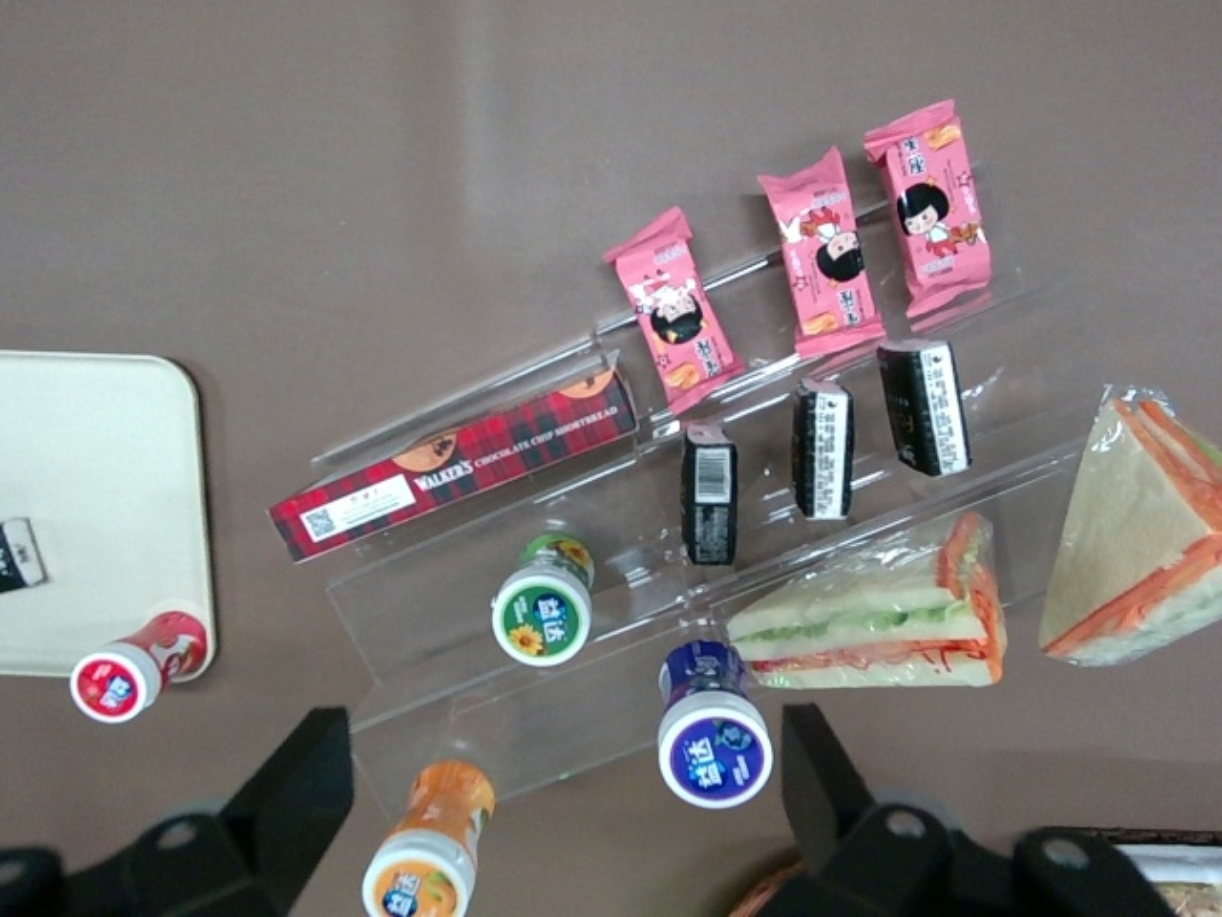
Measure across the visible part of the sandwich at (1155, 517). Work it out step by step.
Physical size: about 13.0 cm
Edges: (1119, 662), (1179, 422)
Size in the image = sqrt((1179 - 1119)^2 + (662 - 422)^2) = 247 px
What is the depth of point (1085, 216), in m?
0.521
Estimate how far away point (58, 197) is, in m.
0.540
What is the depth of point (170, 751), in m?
0.621
